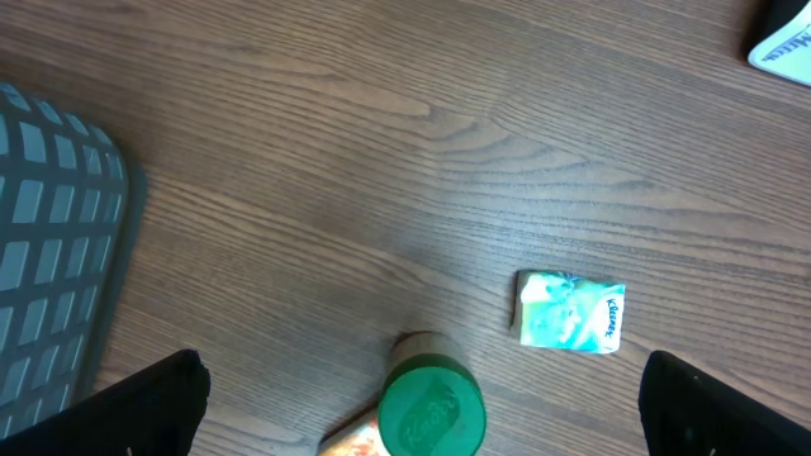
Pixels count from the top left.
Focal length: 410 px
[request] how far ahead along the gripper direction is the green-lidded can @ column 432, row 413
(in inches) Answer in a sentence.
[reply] The approach-axis offset between the TCP and the green-lidded can @ column 432, row 413 is 3.8 in.
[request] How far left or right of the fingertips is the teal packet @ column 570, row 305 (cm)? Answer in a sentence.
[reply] Seen from the wrist camera, the teal packet @ column 570, row 305 is offset from the fingertips by 11.8 cm right.
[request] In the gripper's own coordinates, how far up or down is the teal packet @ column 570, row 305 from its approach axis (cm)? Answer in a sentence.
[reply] For the arm to point straight at the teal packet @ column 570, row 305, its up/down shift in the gripper frame is 10.7 cm down.
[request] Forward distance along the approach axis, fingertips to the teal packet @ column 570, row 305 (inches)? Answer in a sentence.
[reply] Counting only the direction the gripper points, the teal packet @ column 570, row 305 is ahead of the jaw tips by 6.7 in.
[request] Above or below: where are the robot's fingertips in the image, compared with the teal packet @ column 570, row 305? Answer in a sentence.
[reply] The robot's fingertips appear below the teal packet @ column 570, row 305 in the image.
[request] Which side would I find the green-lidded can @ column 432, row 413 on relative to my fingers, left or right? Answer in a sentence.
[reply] Relative to the end effector, the green-lidded can @ column 432, row 413 falls on the right.
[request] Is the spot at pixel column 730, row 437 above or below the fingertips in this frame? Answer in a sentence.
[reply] The spot at pixel column 730, row 437 appears below the fingertips in the frame.
